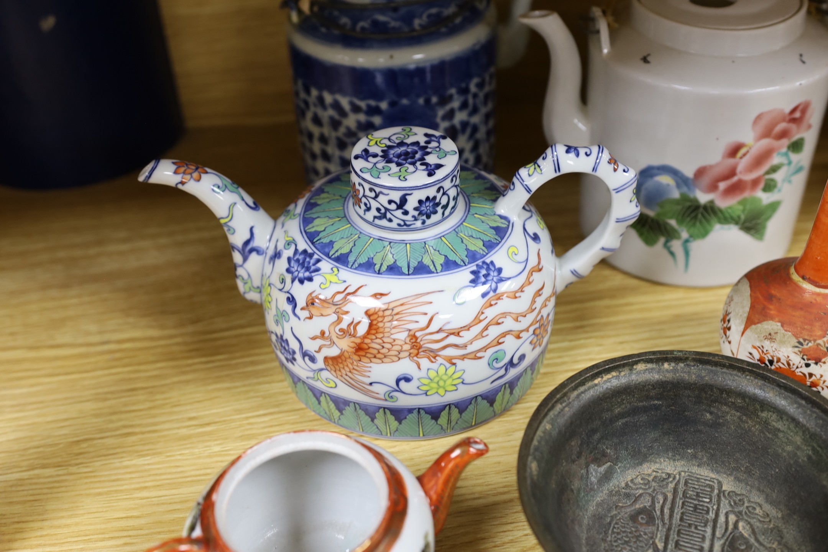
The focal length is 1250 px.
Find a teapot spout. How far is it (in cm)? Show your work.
Position in the image: (228, 212)
Edge pixels: (171, 159), (261, 301)
Apparent span = sqrt((261 - 171)^2 + (301 - 159)^2) = 168 px
Physical span: about 7.1 cm
Depth = focal length * physical span / apparent span = 1250 * 7.1 / 168 = 52.8 cm
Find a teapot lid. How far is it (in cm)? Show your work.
Position in the image: (406, 178)
Edge pixels: (351, 178), (459, 177)
Apparent span = sqrt((459 - 351)^2 + (178 - 177)^2) = 108 px
Physical span: about 4.3 cm
Depth = focal length * physical span / apparent span = 1250 * 4.3 / 108 = 49.8 cm
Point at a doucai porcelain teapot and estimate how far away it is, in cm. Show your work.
Position in the image: (409, 280)
Edge pixels: (239, 284), (616, 247)
Apparent span = sqrt((616 - 239)^2 + (284 - 247)^2) = 379 px
Physical span: about 15.3 cm
Depth = focal length * physical span / apparent span = 1250 * 15.3 / 379 = 50.5 cm
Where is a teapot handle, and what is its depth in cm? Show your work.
Position in the image: (612, 219)
Edge pixels: (547, 149), (610, 252)
Apparent span = sqrt((610 - 547)^2 + (252 - 149)^2) = 121 px
Physical span: about 5.0 cm
Depth = focal length * physical span / apparent span = 1250 * 5.0 / 121 = 51.7 cm
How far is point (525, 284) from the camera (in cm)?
50.3
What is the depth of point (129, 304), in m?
0.616
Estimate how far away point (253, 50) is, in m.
0.720
